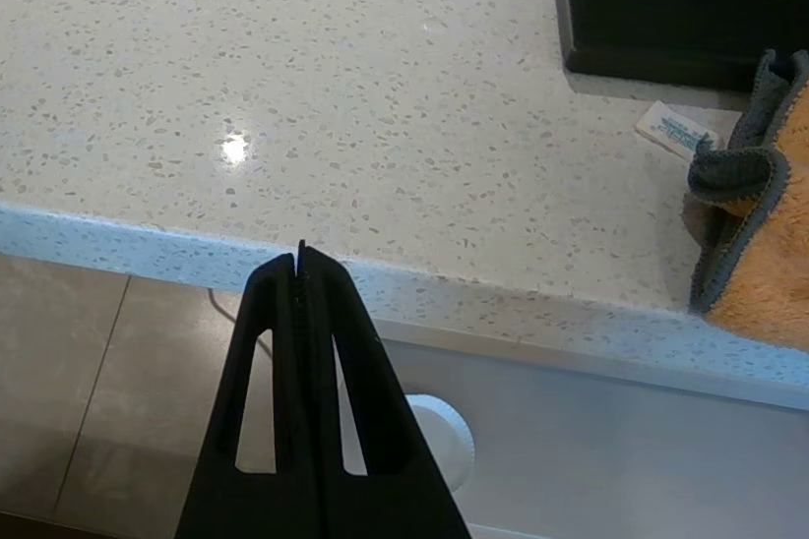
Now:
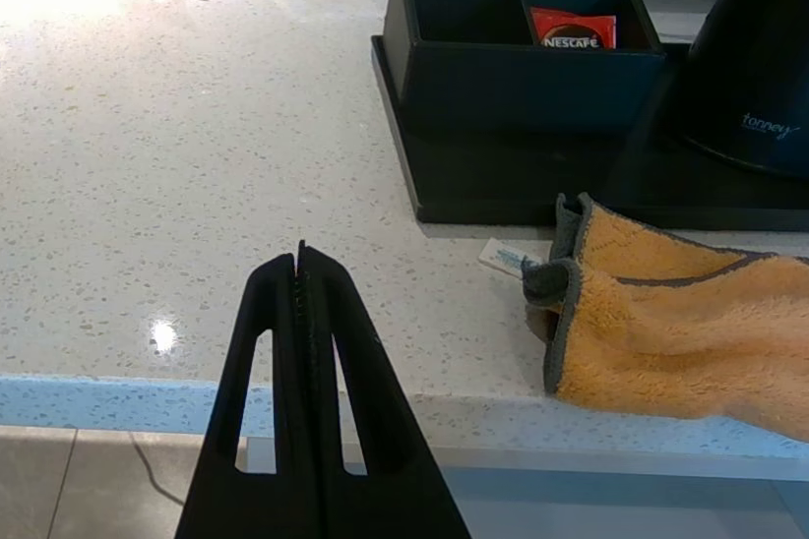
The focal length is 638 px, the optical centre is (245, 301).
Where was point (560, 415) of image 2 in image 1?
[698, 335]
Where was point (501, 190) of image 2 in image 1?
[683, 37]
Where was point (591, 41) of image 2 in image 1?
out of view
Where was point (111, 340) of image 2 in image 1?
[183, 185]
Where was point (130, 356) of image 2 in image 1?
[203, 206]
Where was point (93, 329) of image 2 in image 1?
[163, 170]
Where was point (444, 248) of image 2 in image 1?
[593, 108]
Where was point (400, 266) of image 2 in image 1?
[535, 127]
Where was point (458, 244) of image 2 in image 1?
[612, 105]
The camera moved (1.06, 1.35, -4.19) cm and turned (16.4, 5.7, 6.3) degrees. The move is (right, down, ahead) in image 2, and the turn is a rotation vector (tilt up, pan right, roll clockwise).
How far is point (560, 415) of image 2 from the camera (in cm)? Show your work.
In image 1: (698, 335)
Lens distortion: small
Without the rotation = (698, 335) rotated by (-16.4, -5.7, -6.3) degrees = (637, 470)
Parallax in x = 637 - 560 = 77 px
Pixels from centre = 637 - 245 = 392 px
Depth = (focal length * move right - pixels from centre * move ahead) / parallax = (638 * 1.06 - 392 * (-4.19)) / 77 = (676.28 - (-1642.48)) / 77 = 2318.76 / 77 = 30.1 cm
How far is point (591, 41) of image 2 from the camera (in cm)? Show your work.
In image 1: out of view, so can't triangulate
Estimated depth ≈ 45.2 cm
